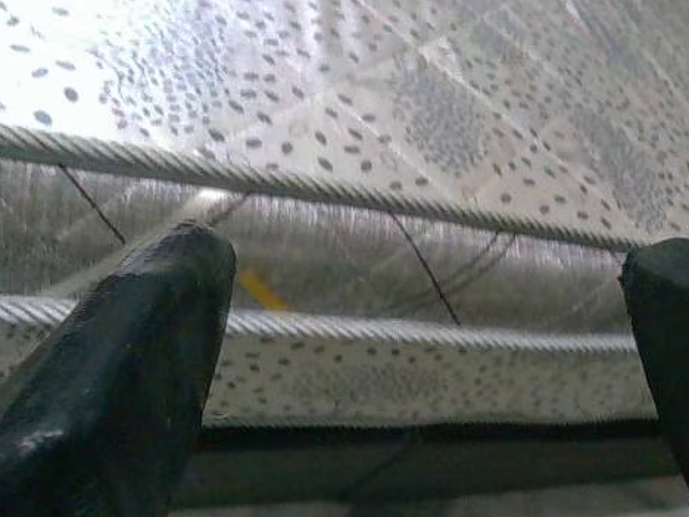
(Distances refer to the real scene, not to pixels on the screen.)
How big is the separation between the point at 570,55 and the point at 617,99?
0.055m

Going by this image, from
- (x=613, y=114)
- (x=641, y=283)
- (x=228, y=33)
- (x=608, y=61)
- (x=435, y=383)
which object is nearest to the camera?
(x=641, y=283)

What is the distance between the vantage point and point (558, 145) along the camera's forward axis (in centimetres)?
39.0

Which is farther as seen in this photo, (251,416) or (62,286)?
(251,416)

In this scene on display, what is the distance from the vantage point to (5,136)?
0.236m

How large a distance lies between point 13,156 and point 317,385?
0.682 ft

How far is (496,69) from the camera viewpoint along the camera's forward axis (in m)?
0.416

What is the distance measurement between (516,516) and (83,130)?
26.13 inches

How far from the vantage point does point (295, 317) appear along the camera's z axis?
307 millimetres

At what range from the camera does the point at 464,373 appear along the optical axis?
0.381m

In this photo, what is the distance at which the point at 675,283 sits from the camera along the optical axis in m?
0.083

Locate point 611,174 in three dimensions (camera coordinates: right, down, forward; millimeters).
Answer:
(183, -57, 395)

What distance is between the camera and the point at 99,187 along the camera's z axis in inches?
9.75

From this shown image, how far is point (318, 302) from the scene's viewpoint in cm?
30.4

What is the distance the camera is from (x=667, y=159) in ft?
1.448

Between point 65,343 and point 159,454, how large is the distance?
0.062 ft

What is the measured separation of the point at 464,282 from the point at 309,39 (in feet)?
0.557

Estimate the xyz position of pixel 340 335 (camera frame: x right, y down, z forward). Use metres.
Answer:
(-0.001, 0.040, 0.319)

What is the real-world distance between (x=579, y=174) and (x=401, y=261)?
157 mm

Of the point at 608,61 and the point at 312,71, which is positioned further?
the point at 608,61

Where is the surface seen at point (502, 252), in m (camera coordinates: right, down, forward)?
(0.087, -0.003, 0.320)

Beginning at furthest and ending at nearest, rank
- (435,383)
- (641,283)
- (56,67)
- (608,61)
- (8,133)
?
(608,61), (435,383), (56,67), (8,133), (641,283)
